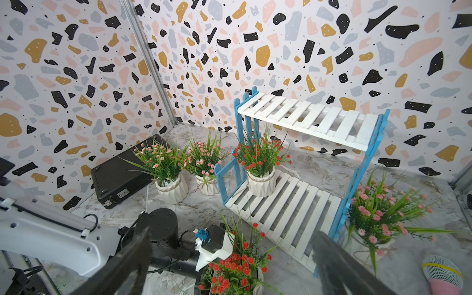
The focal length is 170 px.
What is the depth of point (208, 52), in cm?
66.2
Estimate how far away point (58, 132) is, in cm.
59.9
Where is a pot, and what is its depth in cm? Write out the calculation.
Location: (174, 191)
Endpoints: (170, 181), (176, 203)
Apparent span = √((176 - 170)² + (203 - 181)²) = 23 px
True span ≈ 7.7 cm
Distance from the camera = focal length · true span / apparent span = 170 · 7.7 / 23 = 56.9 cm
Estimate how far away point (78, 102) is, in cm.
62.8
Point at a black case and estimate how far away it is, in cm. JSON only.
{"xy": [117, 182], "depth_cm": 59.2}
